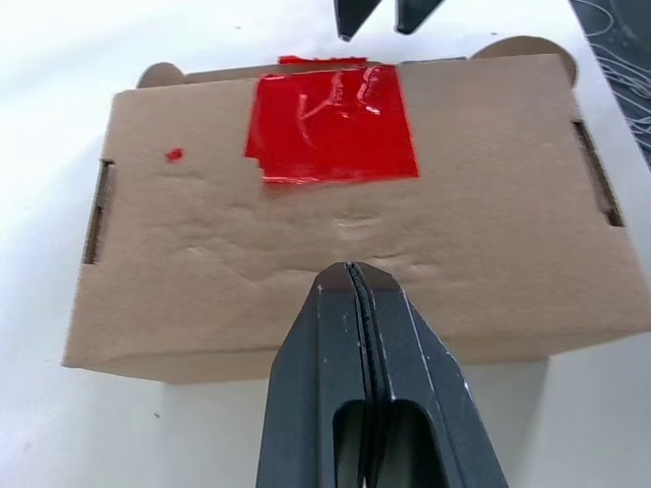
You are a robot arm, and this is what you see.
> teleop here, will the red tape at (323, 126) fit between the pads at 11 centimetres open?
yep
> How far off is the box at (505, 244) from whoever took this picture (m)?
0.105 metres
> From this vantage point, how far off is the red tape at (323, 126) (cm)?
12.2 centimetres
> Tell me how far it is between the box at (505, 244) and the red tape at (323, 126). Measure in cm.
6.2 centimetres
